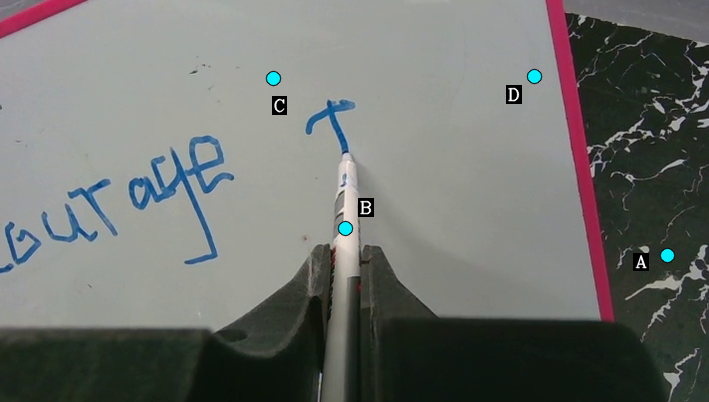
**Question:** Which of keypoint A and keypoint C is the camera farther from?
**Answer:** keypoint A

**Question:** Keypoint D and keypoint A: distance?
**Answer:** roughly 195 millimetres

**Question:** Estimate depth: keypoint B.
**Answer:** roughly 149 millimetres

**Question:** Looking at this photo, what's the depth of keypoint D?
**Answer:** roughly 167 millimetres

